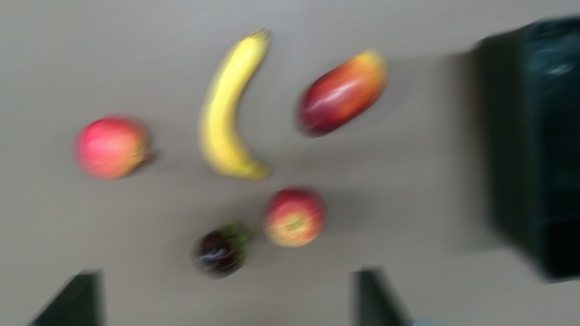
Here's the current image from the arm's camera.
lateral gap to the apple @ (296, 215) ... Right 5.7 cm.
